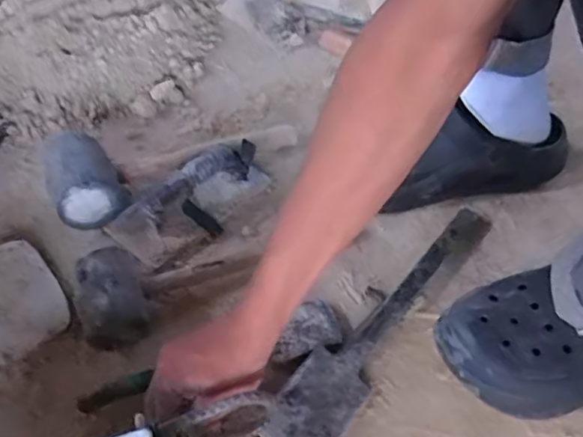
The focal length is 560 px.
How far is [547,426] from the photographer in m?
0.48

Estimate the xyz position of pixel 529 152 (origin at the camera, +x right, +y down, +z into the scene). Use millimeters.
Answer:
(256, -71, 607)

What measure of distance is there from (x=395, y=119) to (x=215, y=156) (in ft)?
0.95

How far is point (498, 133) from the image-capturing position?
2.035 ft

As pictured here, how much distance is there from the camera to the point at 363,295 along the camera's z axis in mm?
573

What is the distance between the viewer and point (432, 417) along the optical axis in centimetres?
49.1

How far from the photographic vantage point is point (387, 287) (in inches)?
22.79

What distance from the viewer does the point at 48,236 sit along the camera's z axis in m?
0.62

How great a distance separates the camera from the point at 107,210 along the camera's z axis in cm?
58.7

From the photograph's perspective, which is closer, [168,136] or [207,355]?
[207,355]

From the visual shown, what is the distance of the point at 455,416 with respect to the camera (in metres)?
0.49

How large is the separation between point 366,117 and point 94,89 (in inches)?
18.26

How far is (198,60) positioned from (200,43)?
0.04 metres

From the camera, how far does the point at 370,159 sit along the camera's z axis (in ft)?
1.26

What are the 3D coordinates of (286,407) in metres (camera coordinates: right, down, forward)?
(-0.004, 0.160, 0.478)

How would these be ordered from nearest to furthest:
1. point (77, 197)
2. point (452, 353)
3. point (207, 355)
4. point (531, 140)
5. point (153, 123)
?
point (207, 355) < point (452, 353) < point (77, 197) < point (531, 140) < point (153, 123)

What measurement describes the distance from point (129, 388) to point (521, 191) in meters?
0.47

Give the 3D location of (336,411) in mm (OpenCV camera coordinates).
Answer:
(39, 167, 488)

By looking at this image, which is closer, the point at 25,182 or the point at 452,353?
the point at 452,353

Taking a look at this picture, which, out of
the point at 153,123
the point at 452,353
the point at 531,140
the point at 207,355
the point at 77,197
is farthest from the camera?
the point at 153,123

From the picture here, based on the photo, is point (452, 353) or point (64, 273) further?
point (64, 273)

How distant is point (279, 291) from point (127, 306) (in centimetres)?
17.1

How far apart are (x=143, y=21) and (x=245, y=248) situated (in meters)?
0.37
